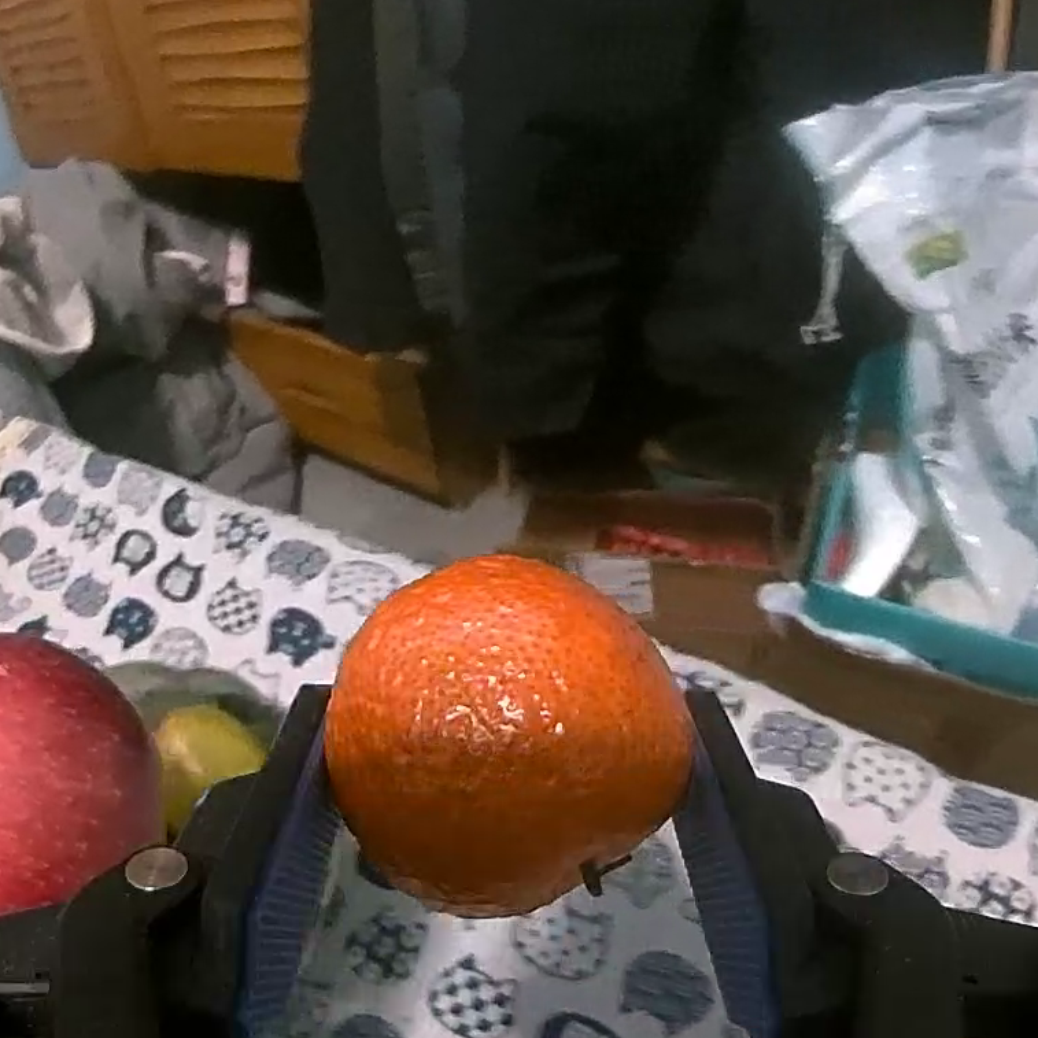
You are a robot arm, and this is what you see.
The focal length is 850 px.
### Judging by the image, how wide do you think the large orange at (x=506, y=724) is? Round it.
4 centimetres.

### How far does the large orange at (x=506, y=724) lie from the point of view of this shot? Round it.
9 centimetres.

